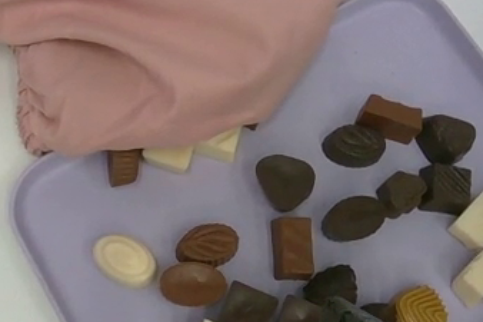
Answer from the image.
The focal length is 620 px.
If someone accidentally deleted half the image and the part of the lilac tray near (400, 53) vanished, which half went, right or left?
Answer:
Right.
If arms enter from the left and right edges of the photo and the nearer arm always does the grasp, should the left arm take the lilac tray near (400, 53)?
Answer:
No.
